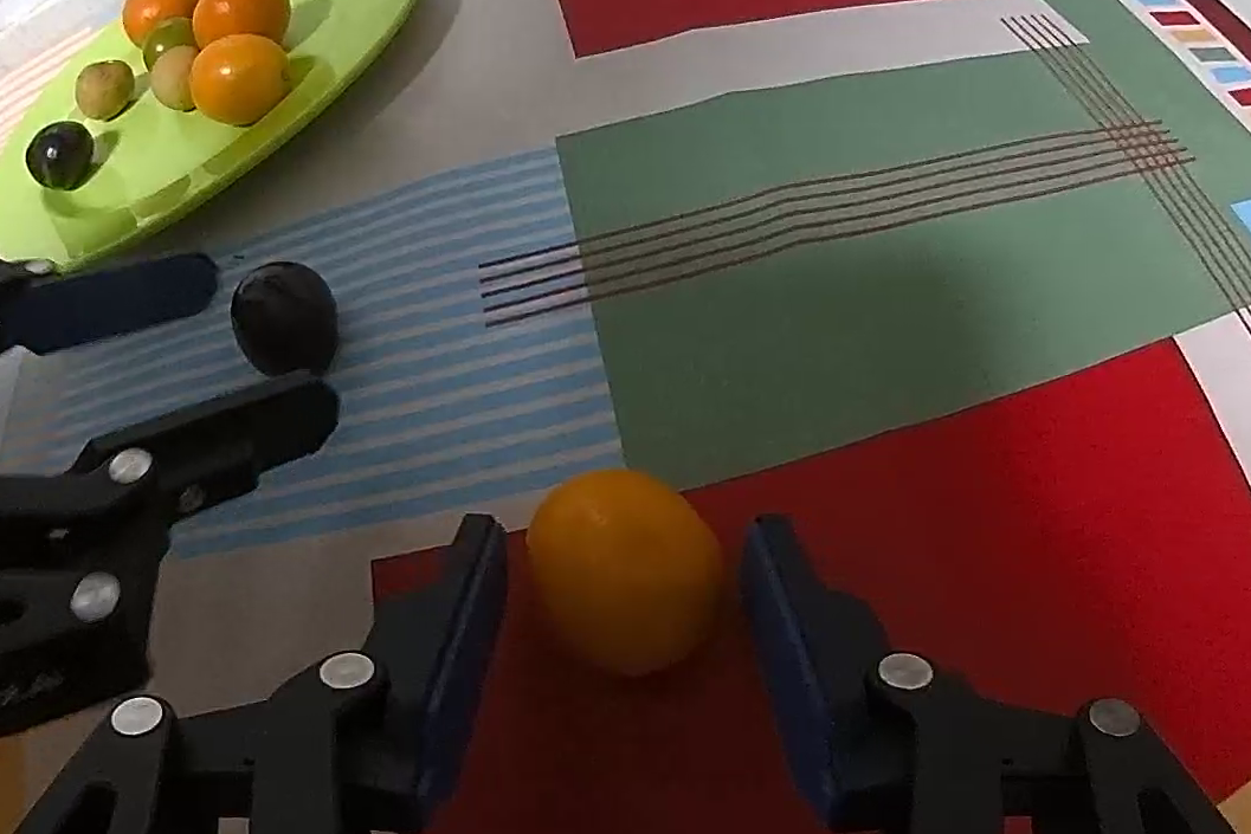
how far away is the orange at (629, 567) from the camera in this shot
[A] 10.3 centimeters
[B] 17.8 centimeters
[C] 30.8 centimeters
[A] 10.3 centimeters
i need the depth for the dark purple round fruit at (281, 305)
[A] 5.3 centimeters
[B] 15.0 centimeters
[C] 8.9 centimeters
[D] 3.2 centimeters
[B] 15.0 centimeters
5 centimeters of clearance, enough for the orange at (629, 567)?
[A] Yes
[B] No
[A] Yes
